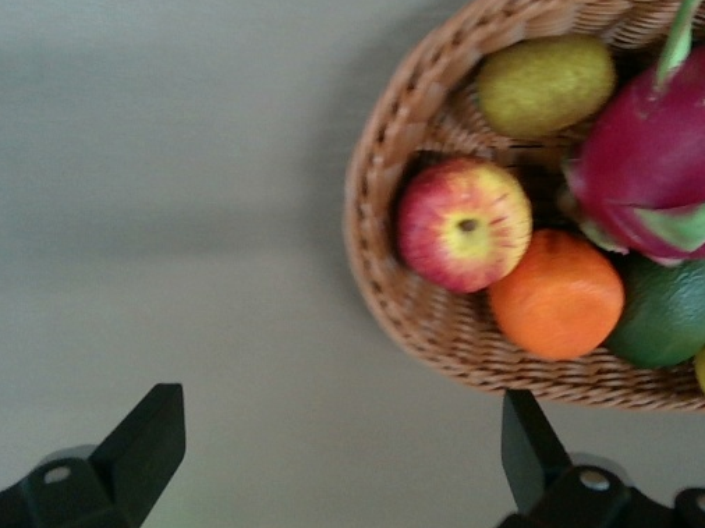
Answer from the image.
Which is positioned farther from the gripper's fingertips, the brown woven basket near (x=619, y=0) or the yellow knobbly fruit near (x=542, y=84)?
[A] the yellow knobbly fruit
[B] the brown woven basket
[B]
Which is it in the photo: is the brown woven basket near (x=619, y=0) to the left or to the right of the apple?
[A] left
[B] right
[B]
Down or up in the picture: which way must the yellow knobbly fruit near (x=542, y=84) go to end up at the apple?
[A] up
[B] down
[B]
